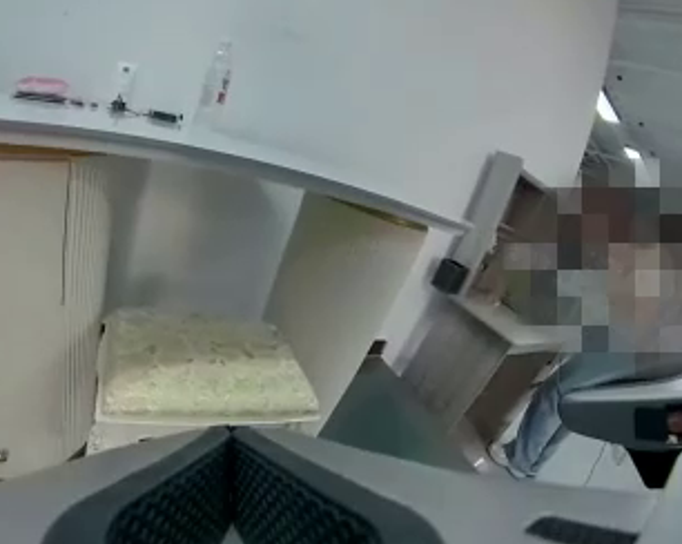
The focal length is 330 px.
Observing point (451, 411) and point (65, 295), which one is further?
point (451, 411)

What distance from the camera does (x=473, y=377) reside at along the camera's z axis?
1.359 meters

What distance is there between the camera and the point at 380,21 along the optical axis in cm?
89.3

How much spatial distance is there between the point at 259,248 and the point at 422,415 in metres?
0.956

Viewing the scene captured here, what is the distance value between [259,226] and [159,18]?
623 mm

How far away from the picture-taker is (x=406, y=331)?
63.66 inches

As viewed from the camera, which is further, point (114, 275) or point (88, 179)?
point (114, 275)

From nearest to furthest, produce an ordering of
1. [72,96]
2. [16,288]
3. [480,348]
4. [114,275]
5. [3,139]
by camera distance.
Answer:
[3,139], [16,288], [72,96], [114,275], [480,348]

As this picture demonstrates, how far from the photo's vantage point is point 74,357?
42.7cm

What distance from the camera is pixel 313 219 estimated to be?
680 millimetres

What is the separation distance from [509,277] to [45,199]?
5.701 ft

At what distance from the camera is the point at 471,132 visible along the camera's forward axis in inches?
49.83

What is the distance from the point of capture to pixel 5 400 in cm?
32.7

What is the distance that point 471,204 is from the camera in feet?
4.678

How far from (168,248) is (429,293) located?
1.136m

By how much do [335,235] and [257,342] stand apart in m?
0.249

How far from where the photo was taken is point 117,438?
360 mm

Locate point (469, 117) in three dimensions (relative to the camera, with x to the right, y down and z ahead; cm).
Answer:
(49.8, -56.0, 122.9)

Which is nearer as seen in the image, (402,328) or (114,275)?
(114,275)

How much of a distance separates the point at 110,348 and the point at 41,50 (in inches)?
27.47

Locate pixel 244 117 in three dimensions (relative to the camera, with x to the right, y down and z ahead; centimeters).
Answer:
(-23.2, -40.5, 79.8)

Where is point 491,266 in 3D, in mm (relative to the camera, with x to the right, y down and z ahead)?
(665, -23, 1530)

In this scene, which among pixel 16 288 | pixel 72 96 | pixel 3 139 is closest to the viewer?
pixel 3 139
